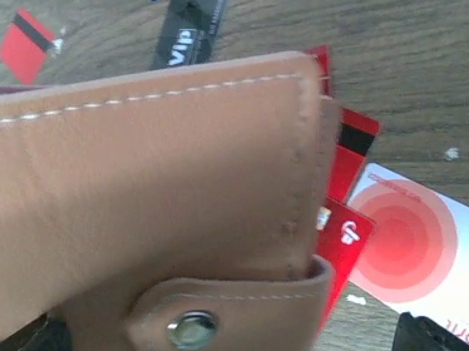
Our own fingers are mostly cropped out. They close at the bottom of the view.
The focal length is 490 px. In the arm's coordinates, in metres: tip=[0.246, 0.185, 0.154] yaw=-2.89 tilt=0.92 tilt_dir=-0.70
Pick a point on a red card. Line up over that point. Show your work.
Red card: at (28, 40)
Where the gripper would land: (232, 345)
Offset right in the image ≈ -0.335 m
Offset up in the image ≈ 0.245 m
Image right, in the arm's axes = (cos(yaw), sin(yaw)) = (cos(-2.89), sin(-2.89)) = (-0.969, -0.249)
Image up, in the arm's axes = (-sin(yaw), cos(yaw)) = (0.249, -0.969)
Move = offset right × image right + offset up × image up = -0.335 × (-0.969, -0.249) + 0.245 × (0.249, -0.969) = (0.386, -0.154) m
Goal = tip + move = (0.246, 0.185) + (0.386, -0.154) = (0.632, 0.031) m
Length of the move = √(0.386² + (-0.154)²) = 0.416 m
Already lined up (within 0.02 m)? 0.416 ≥ 0.02, so no
